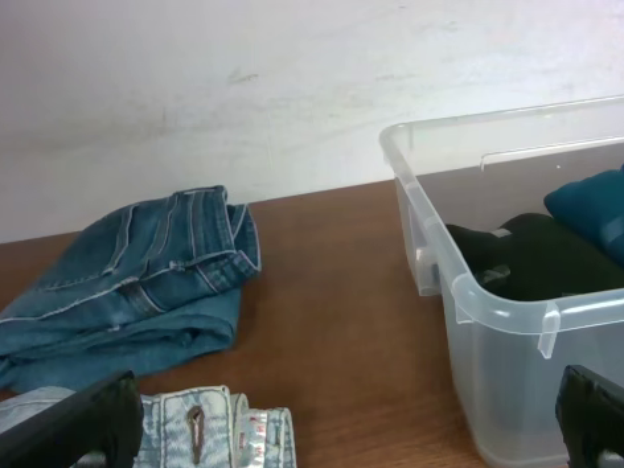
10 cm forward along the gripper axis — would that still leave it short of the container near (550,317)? no
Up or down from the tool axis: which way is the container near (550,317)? down
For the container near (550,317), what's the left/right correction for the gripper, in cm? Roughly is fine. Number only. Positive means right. +8
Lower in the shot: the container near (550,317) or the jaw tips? the jaw tips
